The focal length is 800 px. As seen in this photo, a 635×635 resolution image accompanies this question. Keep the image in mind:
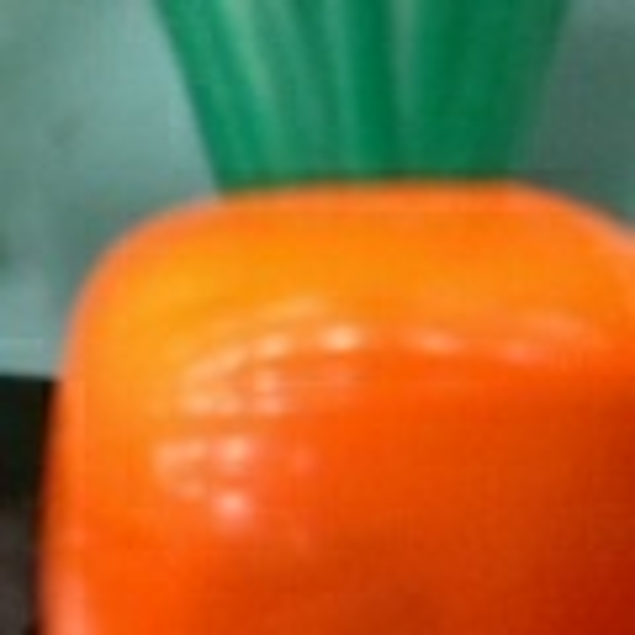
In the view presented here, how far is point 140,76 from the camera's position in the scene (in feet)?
0.68

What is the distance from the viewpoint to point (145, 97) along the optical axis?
205 mm

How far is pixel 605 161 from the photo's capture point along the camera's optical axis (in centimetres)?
21.1

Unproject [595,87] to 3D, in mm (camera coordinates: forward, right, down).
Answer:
(211, 66, -66)

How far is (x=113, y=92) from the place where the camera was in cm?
20.7

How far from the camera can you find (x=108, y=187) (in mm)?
207

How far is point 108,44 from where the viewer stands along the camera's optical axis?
0.21 metres

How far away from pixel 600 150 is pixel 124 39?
0.13m

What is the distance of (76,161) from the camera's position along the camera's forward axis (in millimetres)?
209

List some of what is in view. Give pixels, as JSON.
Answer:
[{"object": "shiny orange carrot", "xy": [330, 410]}]

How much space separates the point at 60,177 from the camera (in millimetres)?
210

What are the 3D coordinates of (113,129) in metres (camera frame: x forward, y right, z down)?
(0.207, -0.059, -0.055)
